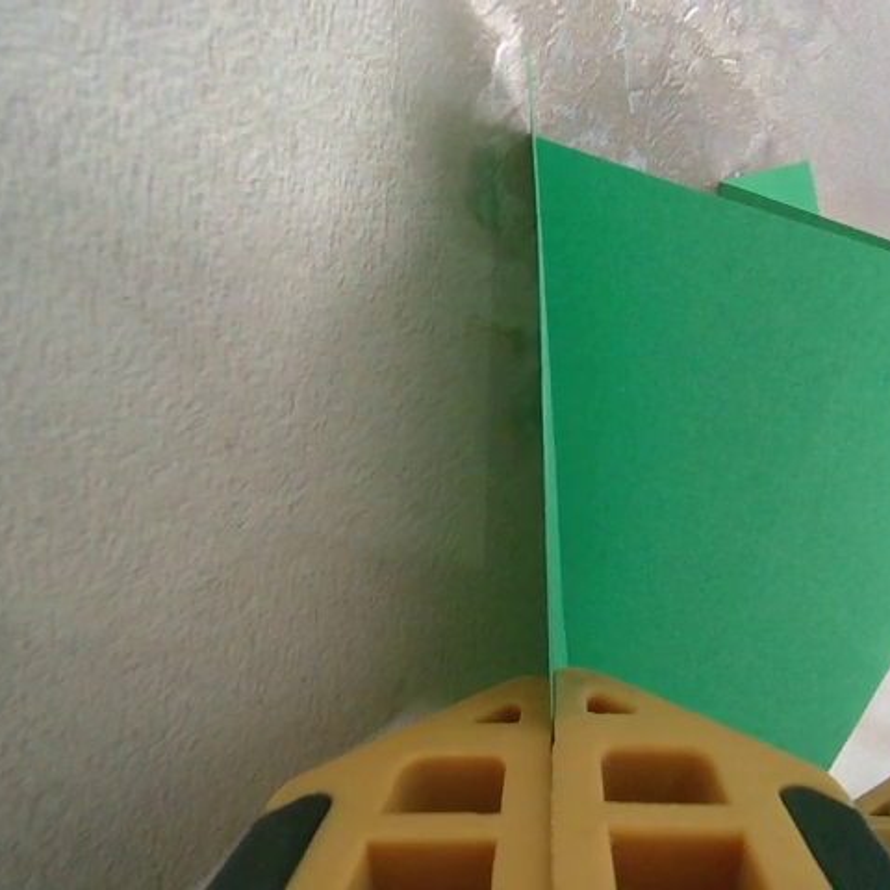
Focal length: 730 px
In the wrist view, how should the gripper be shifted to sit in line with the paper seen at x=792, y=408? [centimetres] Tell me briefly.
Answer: 3.8 cm right and 2.7 cm up, roughly.
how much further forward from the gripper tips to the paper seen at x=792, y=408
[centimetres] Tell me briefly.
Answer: 3.5 cm more.
